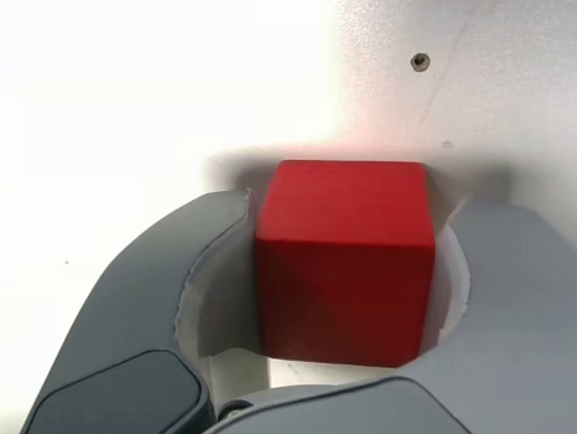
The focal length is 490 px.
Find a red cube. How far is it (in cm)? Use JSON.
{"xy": [344, 242], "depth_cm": 10.3}
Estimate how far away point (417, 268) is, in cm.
10.2
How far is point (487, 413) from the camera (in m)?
0.057
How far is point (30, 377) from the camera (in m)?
0.231
